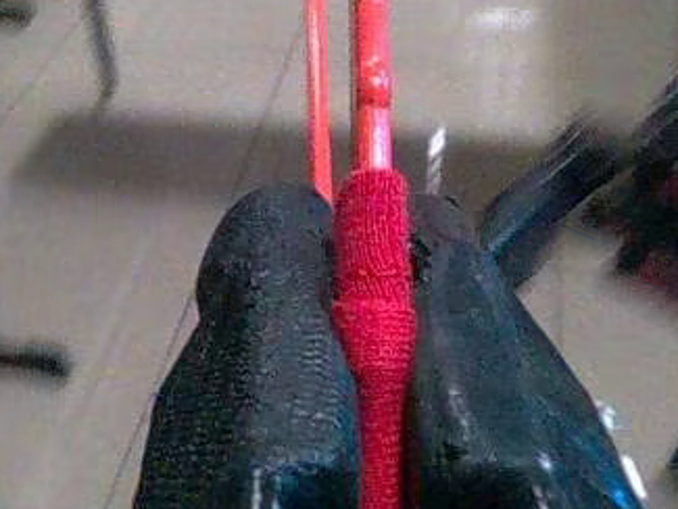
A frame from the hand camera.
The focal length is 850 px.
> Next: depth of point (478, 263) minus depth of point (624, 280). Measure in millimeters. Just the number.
-160
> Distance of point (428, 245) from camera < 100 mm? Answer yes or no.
yes
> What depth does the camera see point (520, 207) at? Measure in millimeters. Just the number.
227
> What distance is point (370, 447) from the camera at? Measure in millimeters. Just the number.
67
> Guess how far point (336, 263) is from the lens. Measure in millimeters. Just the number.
75
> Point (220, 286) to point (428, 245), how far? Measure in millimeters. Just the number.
20
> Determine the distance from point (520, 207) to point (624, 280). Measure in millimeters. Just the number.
37
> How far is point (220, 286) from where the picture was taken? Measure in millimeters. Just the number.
74
